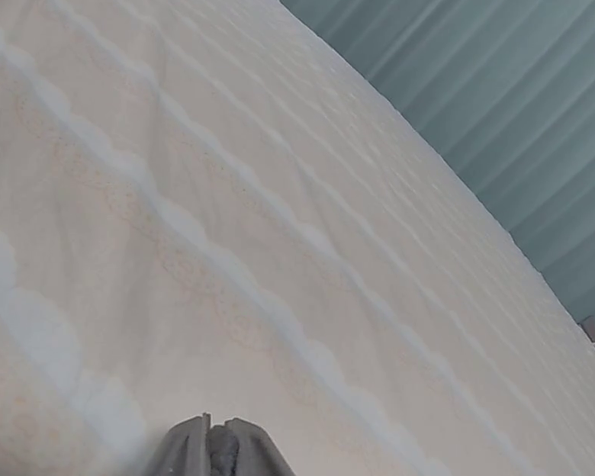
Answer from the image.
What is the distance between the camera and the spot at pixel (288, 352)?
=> 154 mm
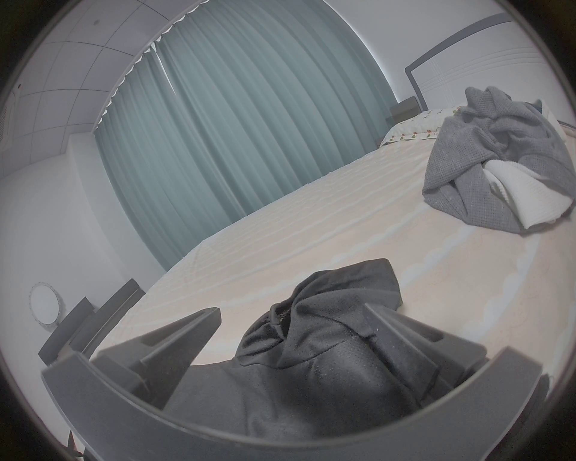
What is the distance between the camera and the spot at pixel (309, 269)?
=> 211 mm
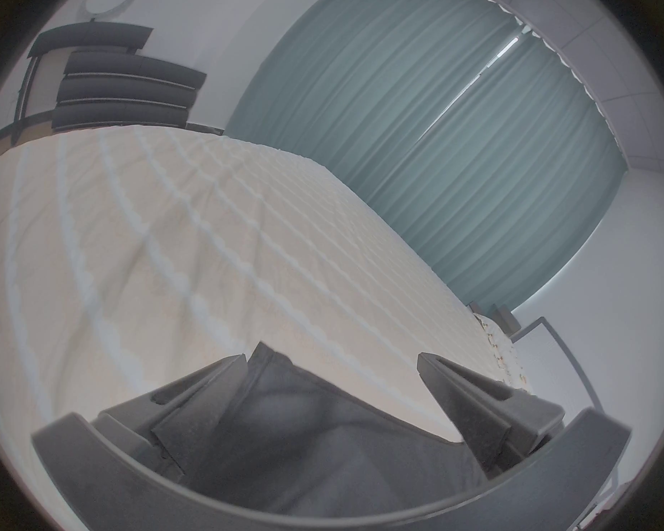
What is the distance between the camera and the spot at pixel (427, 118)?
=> 1034 mm
